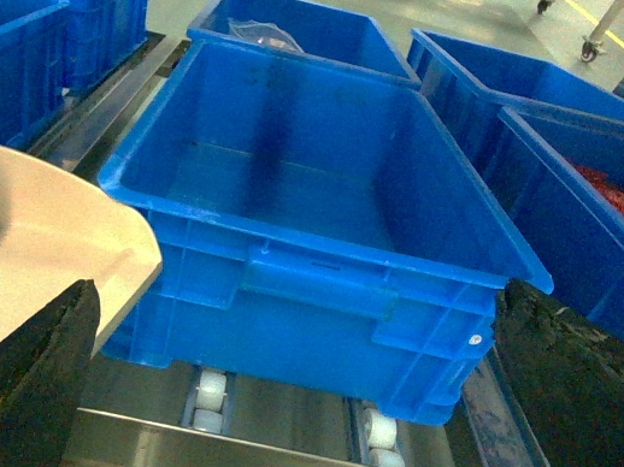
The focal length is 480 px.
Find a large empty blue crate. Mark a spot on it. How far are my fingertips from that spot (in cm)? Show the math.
Where the fingertips would meet: pixel (289, 298), depth ~ 10.1 cm
Large empty blue crate: pixel (323, 190), depth ~ 70.3 cm
Ahead = object depth - fingertip depth = 70.3 - 10.1 = 60.2 cm
Right of the fingertips ~ 10.3 cm
Down from the fingertips ~ -2.1 cm
Total distance = sqrt(ahead**2 + right**2 + down**2) = sqrt(60.2**2 + 10.3**2 + (-2.1)**2) = 61.1 cm
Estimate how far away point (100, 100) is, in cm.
80.8
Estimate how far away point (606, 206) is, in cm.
46.9
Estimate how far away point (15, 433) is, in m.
0.071
